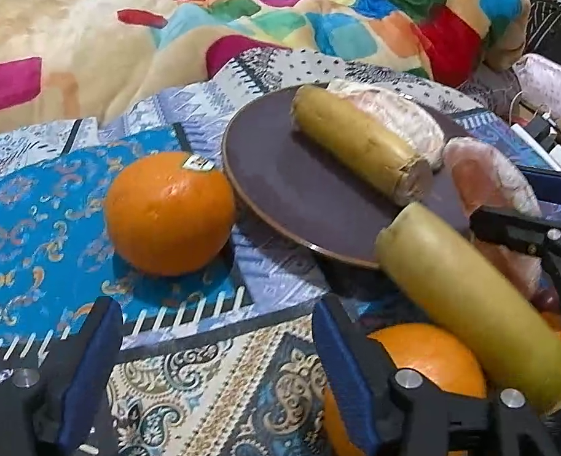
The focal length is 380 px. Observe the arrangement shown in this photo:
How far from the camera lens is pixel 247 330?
6.86 inches

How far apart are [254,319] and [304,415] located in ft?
0.174

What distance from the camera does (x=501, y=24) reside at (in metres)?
0.546

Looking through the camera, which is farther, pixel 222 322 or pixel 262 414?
pixel 222 322

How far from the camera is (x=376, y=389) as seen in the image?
74mm

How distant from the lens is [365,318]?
0.183m

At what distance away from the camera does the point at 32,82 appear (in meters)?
0.381

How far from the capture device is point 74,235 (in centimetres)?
20.2

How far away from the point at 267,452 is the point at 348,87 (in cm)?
26.9

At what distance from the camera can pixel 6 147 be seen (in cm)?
32.1

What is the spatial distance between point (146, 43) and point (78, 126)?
175 millimetres

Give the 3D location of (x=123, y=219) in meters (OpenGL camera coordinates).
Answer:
(-0.070, 0.004, -0.160)

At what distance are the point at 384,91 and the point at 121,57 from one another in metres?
0.344

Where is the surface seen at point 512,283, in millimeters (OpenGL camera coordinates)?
(125, -30, -172)

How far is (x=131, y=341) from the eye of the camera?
16.3 centimetres

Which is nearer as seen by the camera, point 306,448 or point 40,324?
point 306,448

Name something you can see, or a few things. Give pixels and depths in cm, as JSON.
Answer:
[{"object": "patterned bedspread", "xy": [21, 211], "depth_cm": 20.7}, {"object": "stickered orange", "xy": [170, 214], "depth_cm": 15.9}, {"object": "dark plate", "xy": [279, 180], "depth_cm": 23.5}]

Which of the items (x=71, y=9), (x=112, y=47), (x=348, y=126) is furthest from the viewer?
(x=71, y=9)
